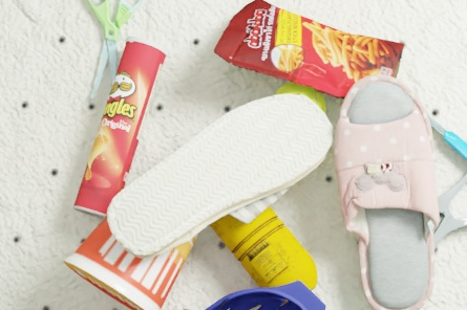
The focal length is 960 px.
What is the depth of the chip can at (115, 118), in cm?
114.5
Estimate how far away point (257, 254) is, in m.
1.075
